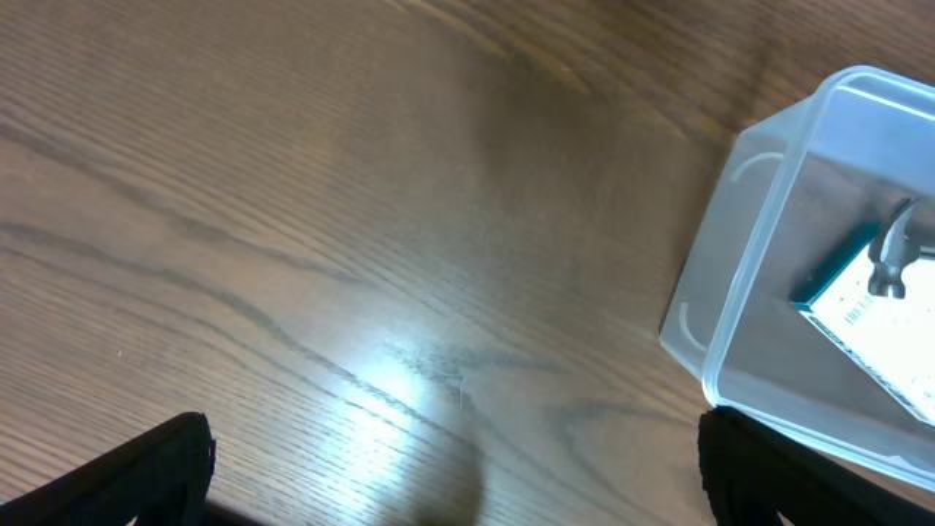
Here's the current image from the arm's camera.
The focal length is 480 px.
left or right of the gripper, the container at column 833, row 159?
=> right
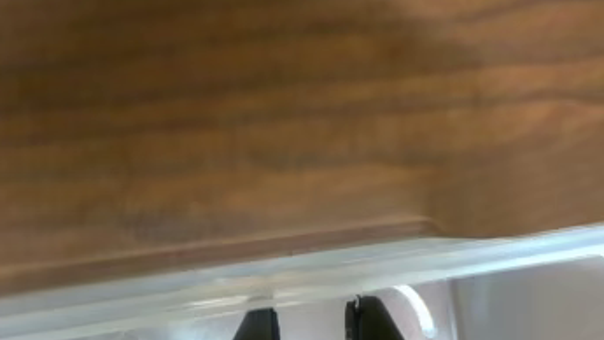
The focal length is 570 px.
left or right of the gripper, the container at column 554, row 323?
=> right
